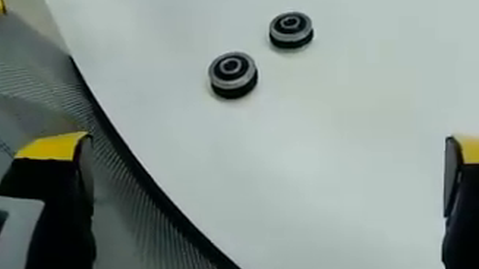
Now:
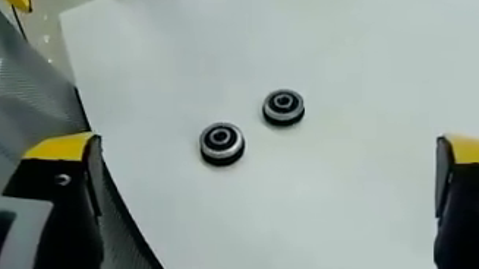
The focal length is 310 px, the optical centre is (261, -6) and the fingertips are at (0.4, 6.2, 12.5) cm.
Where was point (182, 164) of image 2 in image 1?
[193, 102]
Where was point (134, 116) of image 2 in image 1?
[133, 71]
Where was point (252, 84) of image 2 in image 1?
[253, 15]
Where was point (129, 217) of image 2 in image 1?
[141, 169]
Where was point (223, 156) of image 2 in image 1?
[235, 86]
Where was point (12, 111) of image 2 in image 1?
[1, 103]
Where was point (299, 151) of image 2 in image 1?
[312, 75]
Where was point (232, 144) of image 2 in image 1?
[243, 72]
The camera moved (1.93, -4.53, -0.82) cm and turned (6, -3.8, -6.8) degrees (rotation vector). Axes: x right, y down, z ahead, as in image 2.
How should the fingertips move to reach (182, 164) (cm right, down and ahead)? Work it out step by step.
Match in image 1: (193, 102)
Lens distortion: too large to triangulate
Estimated depth ~ 25.9 cm
Right of the camera ~ -7.6 cm
Down from the camera ~ 16.3 cm
From the fingertips = (right, down, depth) - fingertips = (-7.6, 16.3, 25.9) - (0.4, 6.2, 12.5) = (-8.0, 10.1, 13.4) cm
Would closing now pinch that exact spot? no
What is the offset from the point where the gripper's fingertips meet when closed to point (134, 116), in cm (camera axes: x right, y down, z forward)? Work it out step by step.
Match in image 1: (133, 71)
Lens distortion: too large to triangulate
Estimated depth ~ 32.0 cm
Right of the camera ~ -14.8 cm
Down from the camera ~ 14.2 cm
From the fingertips = (right, down, depth) - fingertips = (-14.8, 14.2, 32.0) - (0.4, 6.2, 12.5) = (-15.2, 8.0, 19.5) cm
Would closing now pinch that exact spot? no
